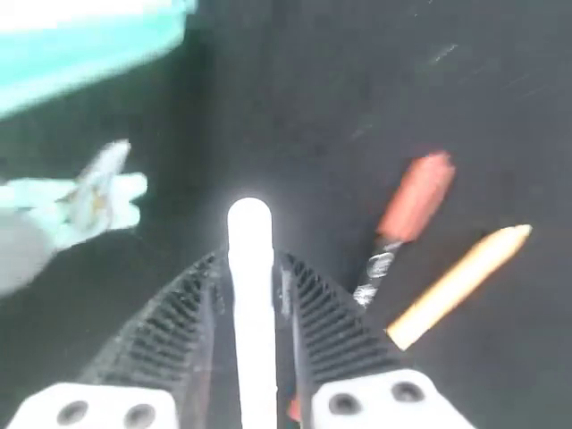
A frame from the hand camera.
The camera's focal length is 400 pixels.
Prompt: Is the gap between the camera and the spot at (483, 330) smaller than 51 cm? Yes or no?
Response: Yes

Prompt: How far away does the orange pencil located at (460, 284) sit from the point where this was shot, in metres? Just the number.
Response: 0.205

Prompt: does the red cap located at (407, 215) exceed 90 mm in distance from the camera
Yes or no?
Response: Yes

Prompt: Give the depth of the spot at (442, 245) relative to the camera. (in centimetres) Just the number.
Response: 20.8

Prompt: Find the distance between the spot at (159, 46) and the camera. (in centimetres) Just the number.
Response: 18.1

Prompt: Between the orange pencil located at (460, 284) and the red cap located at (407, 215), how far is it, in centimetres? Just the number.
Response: 4.8

